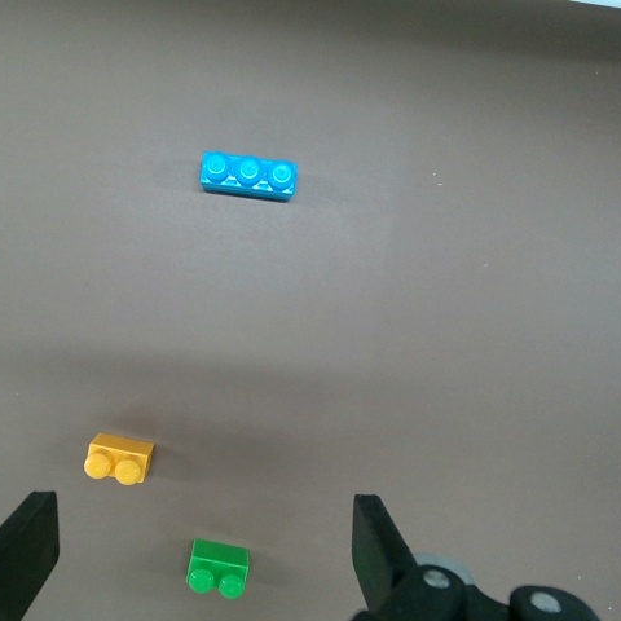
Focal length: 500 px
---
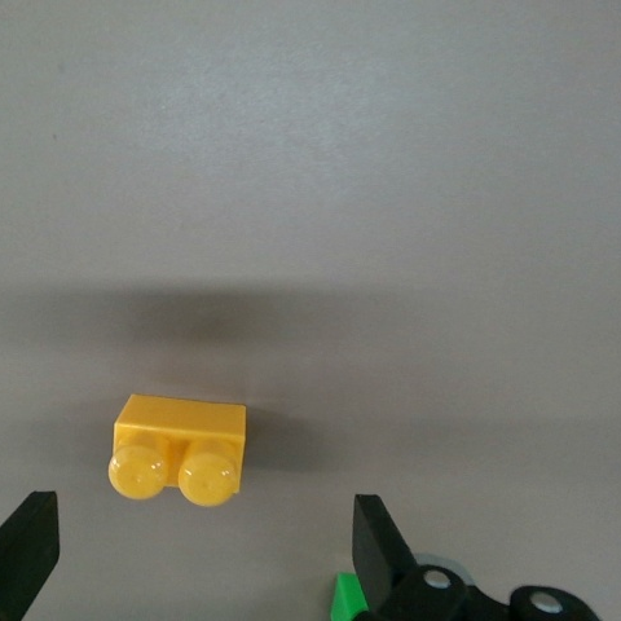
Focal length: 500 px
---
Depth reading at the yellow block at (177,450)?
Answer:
Approximately 23 cm
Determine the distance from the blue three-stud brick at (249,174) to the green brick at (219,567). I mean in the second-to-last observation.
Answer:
Approximately 41 cm
